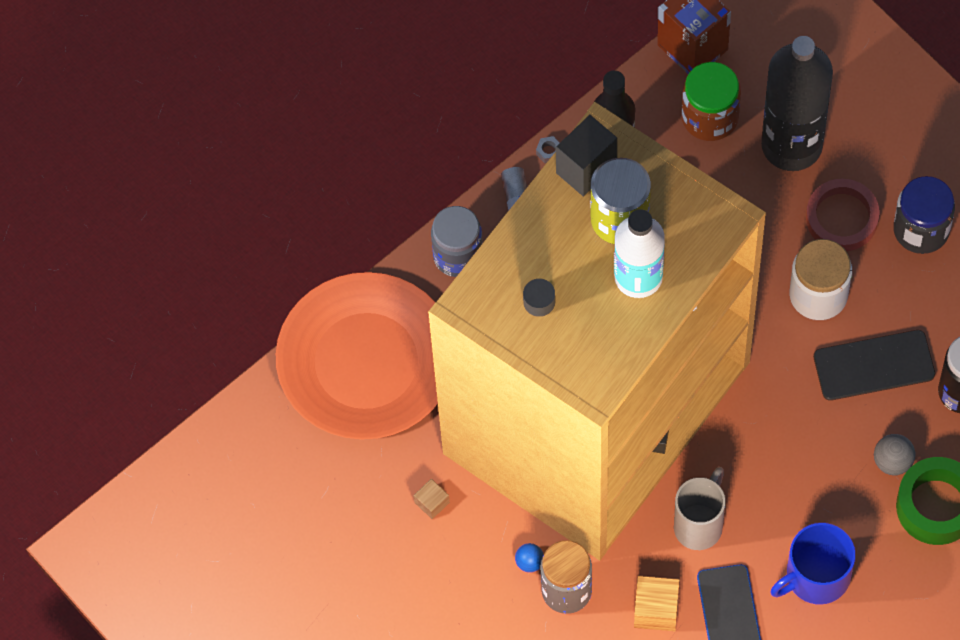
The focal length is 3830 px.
Operator: am i right that the cap at (539,297) is further from camera than the spot at pixel (73,472)
Reply YES or NO.
Robot: NO
Operator: am i right that the spot at pixel (645,223) is further from camera than the spot at pixel (669,7)
Reply YES or NO.
Robot: NO
Operator: am i right that the cube at (656,603) is further from camera than the spot at pixel (219,147)
Reply YES or NO.
Robot: NO
Operator: i need the depth for the bottle at (796,105)
Give it in metres.
Robot: 5.22
Operator: Estimate the distance between the camera and the spot at pixel (614,501). Give it in metres.
Robot: 5.23
Operator: How much distance separates the camera from the spot at pixel (650,379), in metres?
Robot: 4.93
Operator: depth of the spot at pixel (631,237)
Give it in metres.
Robot: 4.67
